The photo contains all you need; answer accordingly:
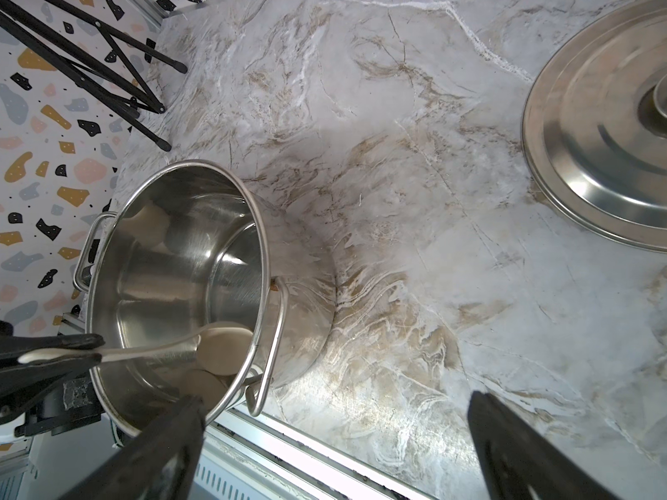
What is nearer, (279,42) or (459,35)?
(459,35)

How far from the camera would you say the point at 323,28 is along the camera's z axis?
48.8 centimetres

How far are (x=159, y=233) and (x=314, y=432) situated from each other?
330mm

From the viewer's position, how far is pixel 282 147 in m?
0.480

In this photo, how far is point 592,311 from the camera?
0.274 meters

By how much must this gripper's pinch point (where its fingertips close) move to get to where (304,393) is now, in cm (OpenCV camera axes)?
(-4.3, 13.5, 29.4)

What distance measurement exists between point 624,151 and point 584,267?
115 mm

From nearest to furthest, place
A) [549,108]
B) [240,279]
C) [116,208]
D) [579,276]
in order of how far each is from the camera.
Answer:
[579,276] < [549,108] < [240,279] < [116,208]

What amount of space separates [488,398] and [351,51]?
502 millimetres

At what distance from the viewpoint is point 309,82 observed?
47.9 cm

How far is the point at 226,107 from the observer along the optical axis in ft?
1.829

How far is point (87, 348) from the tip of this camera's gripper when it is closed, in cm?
22.0

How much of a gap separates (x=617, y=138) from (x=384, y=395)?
36.2 centimetres

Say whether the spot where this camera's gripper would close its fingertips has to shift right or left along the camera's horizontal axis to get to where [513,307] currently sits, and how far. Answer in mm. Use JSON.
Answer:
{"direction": "right", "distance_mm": 194}

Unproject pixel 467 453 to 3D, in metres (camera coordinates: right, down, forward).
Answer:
(0.144, 0.205, 0.299)

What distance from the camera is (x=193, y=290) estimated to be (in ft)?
1.499

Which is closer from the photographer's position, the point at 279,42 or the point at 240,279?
the point at 240,279

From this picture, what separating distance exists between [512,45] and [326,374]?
46.7 centimetres

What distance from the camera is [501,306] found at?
307 millimetres

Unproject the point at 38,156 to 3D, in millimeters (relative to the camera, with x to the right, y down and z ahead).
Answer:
(-617, -183, 598)

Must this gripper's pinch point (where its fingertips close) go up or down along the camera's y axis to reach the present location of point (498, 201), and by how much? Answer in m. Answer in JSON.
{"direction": "up", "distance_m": 0.104}

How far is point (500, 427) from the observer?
0.261 feet

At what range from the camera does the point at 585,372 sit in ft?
0.882

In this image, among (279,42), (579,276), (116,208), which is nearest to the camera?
(579,276)

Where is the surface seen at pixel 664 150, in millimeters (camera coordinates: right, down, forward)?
(318, -89, 261)

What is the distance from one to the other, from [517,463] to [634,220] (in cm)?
32.4

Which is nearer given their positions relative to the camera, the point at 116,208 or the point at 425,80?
the point at 425,80
